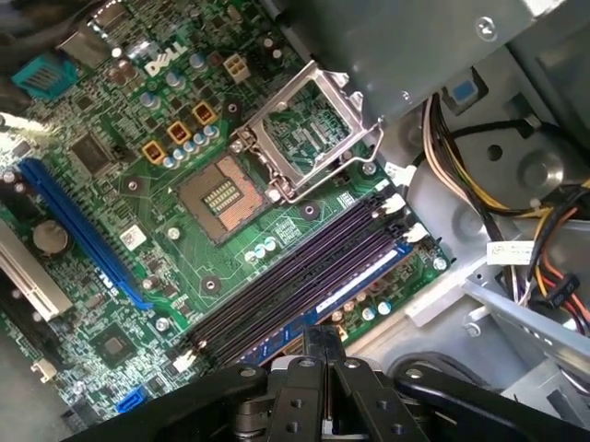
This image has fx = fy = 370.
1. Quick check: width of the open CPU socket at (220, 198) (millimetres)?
roughly 39mm
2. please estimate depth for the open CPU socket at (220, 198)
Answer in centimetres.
roughly 21.7cm
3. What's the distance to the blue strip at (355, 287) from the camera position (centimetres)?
roughly 19.0cm
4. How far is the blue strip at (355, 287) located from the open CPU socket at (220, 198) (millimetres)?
roughly 94mm
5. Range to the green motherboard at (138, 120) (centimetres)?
roughly 21.4cm
